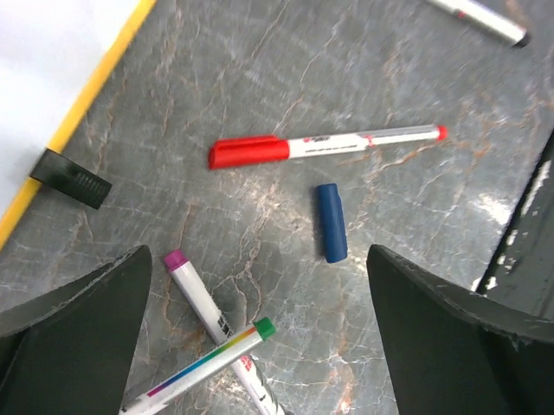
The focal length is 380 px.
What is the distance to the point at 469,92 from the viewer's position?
0.243 metres

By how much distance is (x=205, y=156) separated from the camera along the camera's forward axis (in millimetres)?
193

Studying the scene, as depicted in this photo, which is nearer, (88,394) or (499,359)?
(499,359)

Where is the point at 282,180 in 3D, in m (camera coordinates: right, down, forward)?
(0.003, -0.015, 0.204)

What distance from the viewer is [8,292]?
0.164 metres

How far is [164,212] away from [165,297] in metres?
0.042

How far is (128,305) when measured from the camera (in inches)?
4.68

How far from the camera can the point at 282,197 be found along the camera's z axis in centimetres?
20.3

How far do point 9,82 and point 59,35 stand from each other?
26 mm

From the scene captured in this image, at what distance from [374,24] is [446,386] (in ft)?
0.678

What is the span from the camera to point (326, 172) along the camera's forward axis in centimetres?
21.1

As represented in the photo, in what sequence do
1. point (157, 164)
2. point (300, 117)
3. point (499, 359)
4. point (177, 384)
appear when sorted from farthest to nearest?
point (300, 117), point (157, 164), point (177, 384), point (499, 359)

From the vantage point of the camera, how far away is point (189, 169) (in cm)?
19.0

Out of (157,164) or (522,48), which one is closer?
(157,164)

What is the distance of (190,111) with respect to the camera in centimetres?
19.2

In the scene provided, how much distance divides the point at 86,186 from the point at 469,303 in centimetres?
14.4

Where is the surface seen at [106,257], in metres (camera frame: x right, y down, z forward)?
(-0.082, 0.024, 0.176)

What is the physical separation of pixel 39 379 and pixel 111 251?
0.110 m

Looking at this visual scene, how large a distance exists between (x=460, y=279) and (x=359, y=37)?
0.159 meters

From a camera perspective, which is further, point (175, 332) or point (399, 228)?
point (399, 228)

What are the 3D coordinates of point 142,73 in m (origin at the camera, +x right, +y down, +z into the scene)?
(-0.068, -0.068, 0.187)

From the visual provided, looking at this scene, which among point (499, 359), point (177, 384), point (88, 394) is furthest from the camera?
point (177, 384)

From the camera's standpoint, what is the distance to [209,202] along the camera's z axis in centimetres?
19.2
